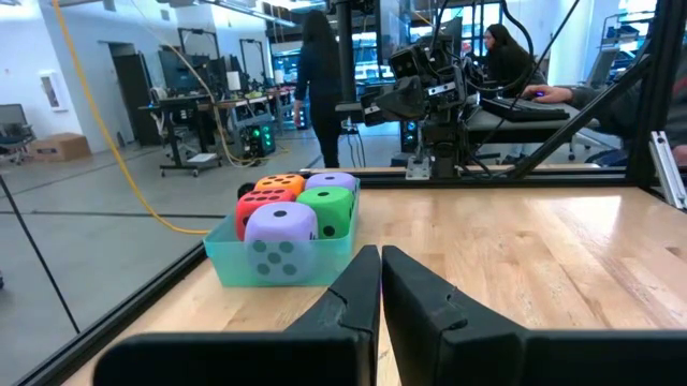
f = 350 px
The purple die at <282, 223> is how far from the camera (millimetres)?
397 millimetres.

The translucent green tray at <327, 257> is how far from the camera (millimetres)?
402 millimetres.

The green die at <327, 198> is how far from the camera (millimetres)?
465 millimetres.

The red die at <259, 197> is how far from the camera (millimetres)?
478 millimetres.

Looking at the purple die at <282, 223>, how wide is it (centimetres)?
7.5 centimetres.

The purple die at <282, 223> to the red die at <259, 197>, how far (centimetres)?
9.8 centimetres.

